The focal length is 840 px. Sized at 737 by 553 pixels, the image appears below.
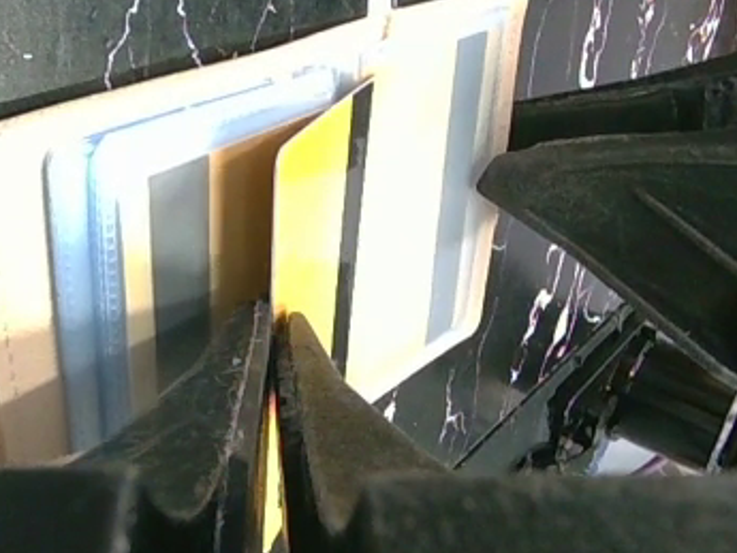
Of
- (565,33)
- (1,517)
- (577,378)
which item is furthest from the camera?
(577,378)

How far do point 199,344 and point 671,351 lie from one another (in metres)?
0.38

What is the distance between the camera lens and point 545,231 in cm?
22.1

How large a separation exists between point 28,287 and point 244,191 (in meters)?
0.05

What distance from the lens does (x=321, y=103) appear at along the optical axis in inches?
6.32

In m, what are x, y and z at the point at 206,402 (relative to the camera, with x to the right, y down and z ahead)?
(-0.019, 0.015, 0.100)

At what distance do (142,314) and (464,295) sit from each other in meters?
0.12

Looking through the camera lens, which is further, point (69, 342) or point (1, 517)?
point (69, 342)

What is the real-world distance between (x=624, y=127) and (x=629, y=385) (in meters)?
0.28

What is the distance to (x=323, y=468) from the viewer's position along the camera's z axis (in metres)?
0.08

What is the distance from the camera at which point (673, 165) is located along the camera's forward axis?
0.20m

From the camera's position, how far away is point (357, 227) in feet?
0.60

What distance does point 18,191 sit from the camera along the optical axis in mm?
110

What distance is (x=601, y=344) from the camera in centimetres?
45.9

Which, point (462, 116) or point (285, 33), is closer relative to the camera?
point (285, 33)

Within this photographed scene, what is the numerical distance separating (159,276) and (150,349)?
0.01 m

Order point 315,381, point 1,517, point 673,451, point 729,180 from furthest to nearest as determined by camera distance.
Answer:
1. point 673,451
2. point 729,180
3. point 315,381
4. point 1,517

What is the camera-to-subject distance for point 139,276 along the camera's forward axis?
0.14 metres

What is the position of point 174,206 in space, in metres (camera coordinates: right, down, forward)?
(-0.032, -0.012, 0.136)

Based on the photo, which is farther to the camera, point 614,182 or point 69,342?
point 614,182

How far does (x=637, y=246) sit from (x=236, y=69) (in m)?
0.12

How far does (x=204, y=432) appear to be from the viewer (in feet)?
0.30

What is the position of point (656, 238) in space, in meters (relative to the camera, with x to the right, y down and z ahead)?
(0.070, -0.010, 0.212)
